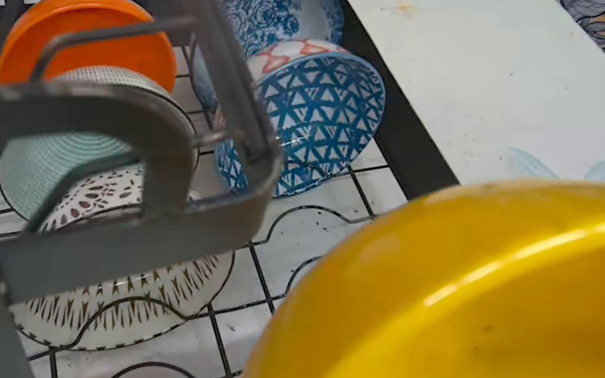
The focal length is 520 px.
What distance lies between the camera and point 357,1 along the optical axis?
1.774 feet

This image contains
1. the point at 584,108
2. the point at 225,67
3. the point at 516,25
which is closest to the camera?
the point at 225,67

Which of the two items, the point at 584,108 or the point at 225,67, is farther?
the point at 584,108

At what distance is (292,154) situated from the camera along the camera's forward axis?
39.2 cm

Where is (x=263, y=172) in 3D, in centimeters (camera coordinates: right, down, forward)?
(-0.8, -0.3, 9.1)

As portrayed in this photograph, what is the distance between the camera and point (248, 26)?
0.404 metres

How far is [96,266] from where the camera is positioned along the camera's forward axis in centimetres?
8.4

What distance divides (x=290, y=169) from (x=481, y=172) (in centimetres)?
17.4

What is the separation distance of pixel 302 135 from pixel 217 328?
149 millimetres

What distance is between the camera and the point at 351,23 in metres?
0.415

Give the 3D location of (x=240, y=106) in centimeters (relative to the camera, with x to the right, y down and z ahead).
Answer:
(-1.2, -1.5, 9.6)

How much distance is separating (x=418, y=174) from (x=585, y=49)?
1.089 ft

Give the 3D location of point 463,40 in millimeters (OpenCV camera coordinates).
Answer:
(159, -143, 551)

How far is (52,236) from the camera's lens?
2.96 inches

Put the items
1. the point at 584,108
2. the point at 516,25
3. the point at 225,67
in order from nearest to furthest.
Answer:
the point at 225,67 → the point at 584,108 → the point at 516,25

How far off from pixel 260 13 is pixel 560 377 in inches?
13.17

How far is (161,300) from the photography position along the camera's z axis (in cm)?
31.1

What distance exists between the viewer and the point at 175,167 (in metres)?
0.071

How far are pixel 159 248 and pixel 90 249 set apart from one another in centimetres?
1.2

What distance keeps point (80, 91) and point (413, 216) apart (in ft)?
0.171

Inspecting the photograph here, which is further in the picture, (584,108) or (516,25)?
(516,25)

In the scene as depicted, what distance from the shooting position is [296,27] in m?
0.412
